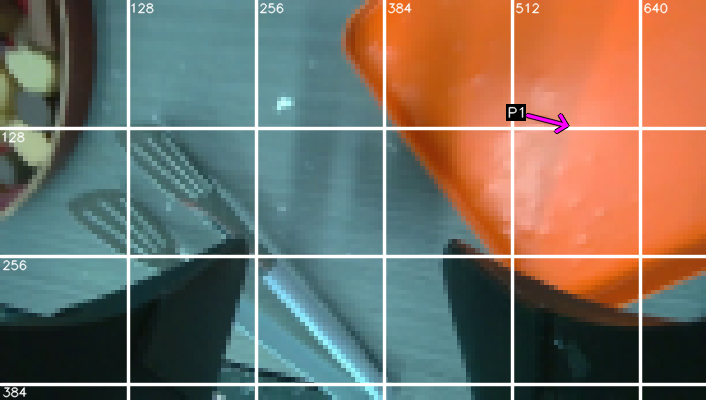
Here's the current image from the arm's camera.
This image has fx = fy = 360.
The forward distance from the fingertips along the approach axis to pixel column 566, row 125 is 6.2 centimeters.
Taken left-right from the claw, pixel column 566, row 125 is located 11.2 centimeters right.
